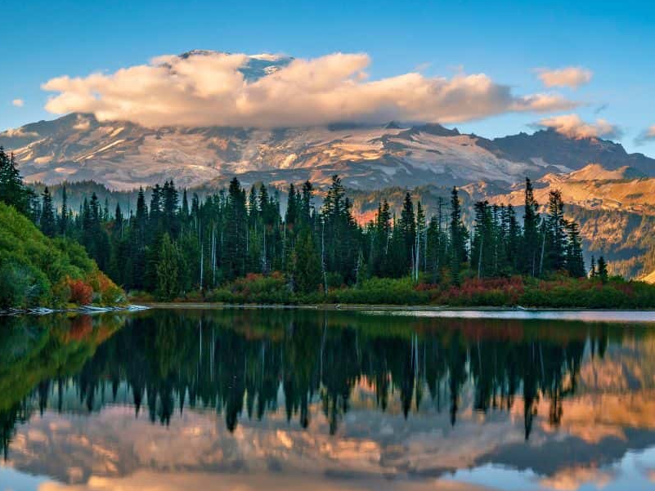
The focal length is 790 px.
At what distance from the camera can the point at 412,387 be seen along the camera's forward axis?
89.6ft

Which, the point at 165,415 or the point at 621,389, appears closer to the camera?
the point at 165,415

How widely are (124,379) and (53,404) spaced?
5825mm

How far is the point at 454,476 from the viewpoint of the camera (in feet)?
49.0

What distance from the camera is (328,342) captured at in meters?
46.7

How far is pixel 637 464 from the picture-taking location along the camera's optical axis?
52.5 ft

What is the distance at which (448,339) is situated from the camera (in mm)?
49233

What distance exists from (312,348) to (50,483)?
1140 inches

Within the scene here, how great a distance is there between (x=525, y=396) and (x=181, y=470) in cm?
1365

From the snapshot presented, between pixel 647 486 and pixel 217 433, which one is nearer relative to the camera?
pixel 647 486

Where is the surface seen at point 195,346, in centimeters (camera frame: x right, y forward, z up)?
(-717, 4268, -551)

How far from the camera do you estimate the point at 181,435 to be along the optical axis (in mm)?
18769

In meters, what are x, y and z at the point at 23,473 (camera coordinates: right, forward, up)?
(-5.77, 14.95, -4.33)

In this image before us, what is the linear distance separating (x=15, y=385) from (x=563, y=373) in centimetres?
2050

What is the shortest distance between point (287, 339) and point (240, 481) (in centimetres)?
3501

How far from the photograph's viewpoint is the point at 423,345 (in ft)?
145

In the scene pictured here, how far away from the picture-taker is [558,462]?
16.1 meters

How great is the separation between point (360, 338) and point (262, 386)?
23.1m

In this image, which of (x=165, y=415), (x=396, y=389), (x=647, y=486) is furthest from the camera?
(x=396, y=389)

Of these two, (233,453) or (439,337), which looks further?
(439,337)

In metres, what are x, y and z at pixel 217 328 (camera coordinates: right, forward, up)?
(-8.48, 60.99, -6.41)

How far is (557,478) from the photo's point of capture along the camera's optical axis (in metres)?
14.8

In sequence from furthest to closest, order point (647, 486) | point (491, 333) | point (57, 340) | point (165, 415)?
point (491, 333)
point (57, 340)
point (165, 415)
point (647, 486)
